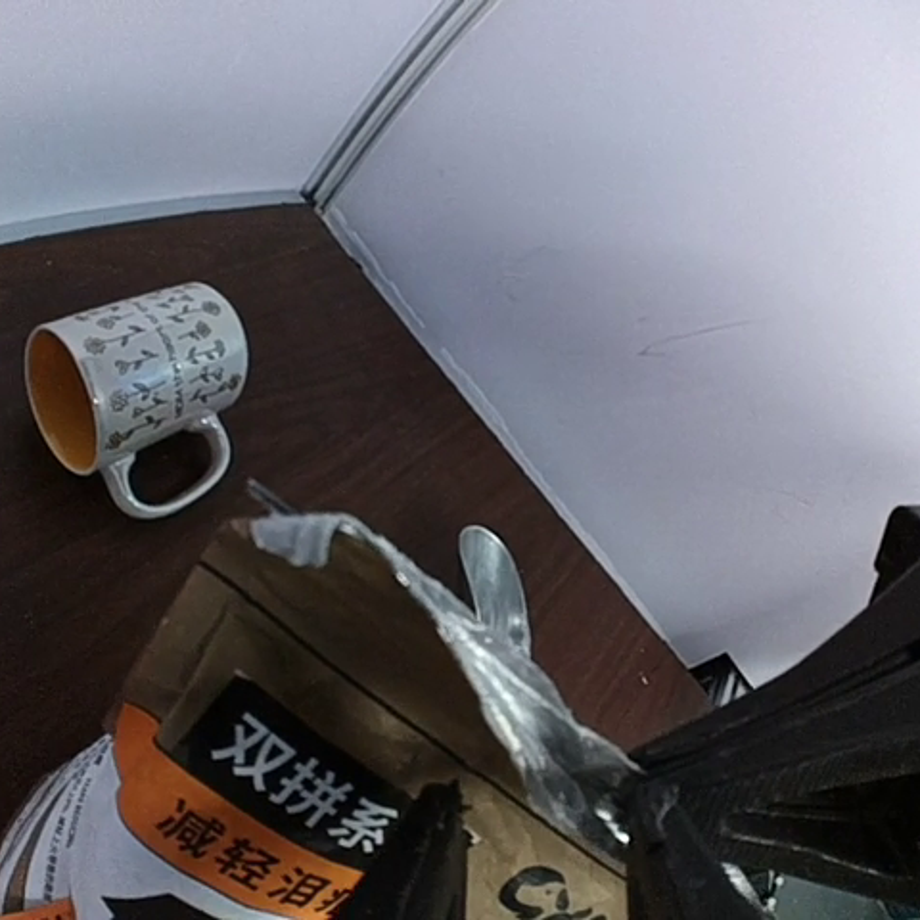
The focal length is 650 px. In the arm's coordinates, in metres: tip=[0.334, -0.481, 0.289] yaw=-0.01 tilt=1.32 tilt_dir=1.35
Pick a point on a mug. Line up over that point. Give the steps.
Mug: pixel (133, 372)
Spot straight below the gripper: (546, 813)
Error right in the image: about -0.130 m
Error up in the image: about 0.214 m
Image right, in the arm's axes = (cos(yaw), sin(yaw)) = (cos(-0.01), sin(-0.01)) = (1.000, -0.010)
Image up, in the arm's axes = (-sin(yaw), cos(yaw)) = (0.010, 1.000)
Move = error right * image right + error up * image up = -0.130 * (1.000, -0.010) + 0.214 * (0.010, 1.000) = (-0.128, 0.215) m
Goal = tip + move = (0.334, -0.481) + (-0.128, 0.215) = (0.206, -0.266) m
Distance to move = sqrt((-0.128)^2 + 0.215^2) = 0.250 m
Lined up before moving (within 0.02 m)? 0.250 >= 0.02, so no
